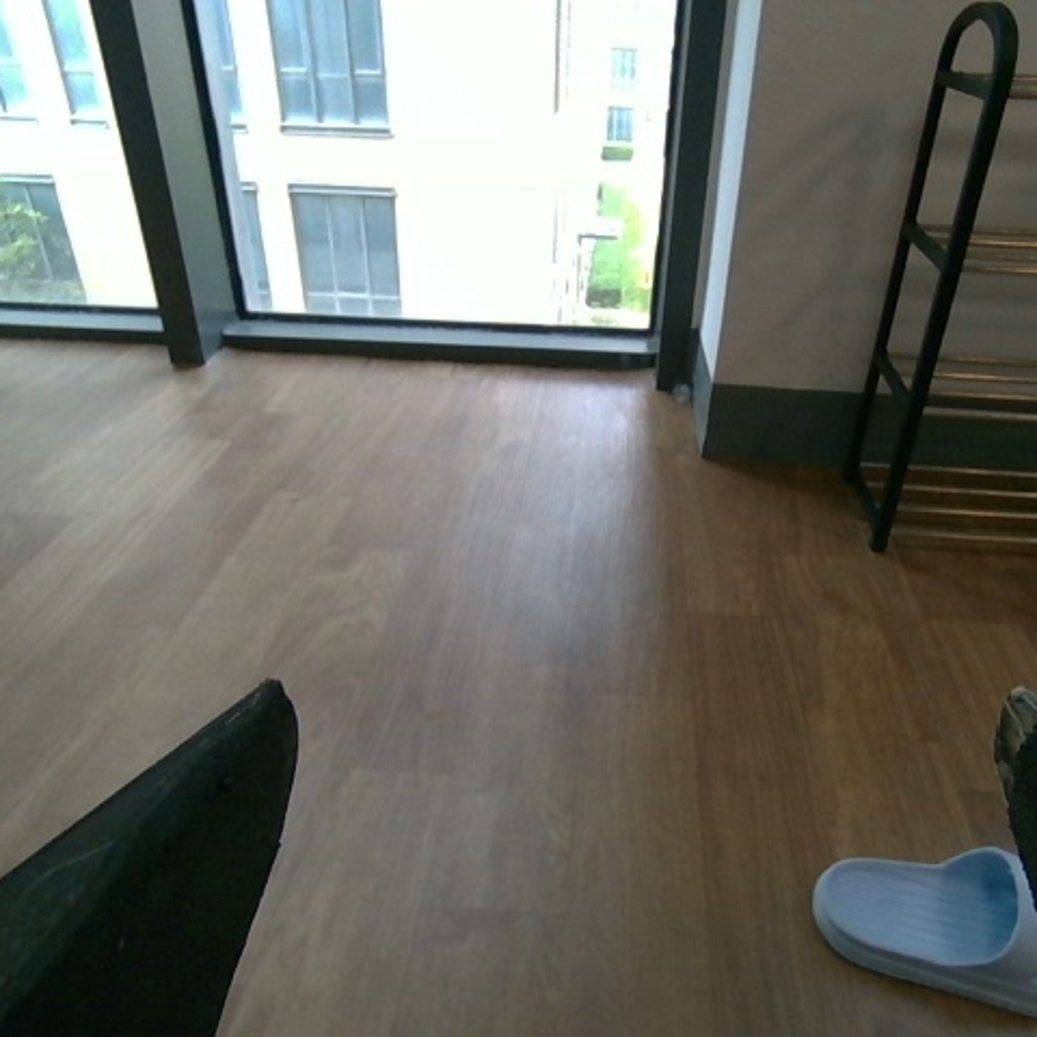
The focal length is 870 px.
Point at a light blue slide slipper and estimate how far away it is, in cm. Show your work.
Pixel: (953, 927)
Endpoints: (939, 987), (979, 850)
Span in the image = sqrt((979 - 939)**2 + (987 - 850)**2) = 143 px
Physical span ~ 10.4 cm
Depth = focal length * physical span / span in the image = 870 * 10.4 / 143 = 63.3 cm
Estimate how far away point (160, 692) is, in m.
0.814
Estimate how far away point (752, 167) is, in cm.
104.5
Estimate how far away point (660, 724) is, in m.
0.792
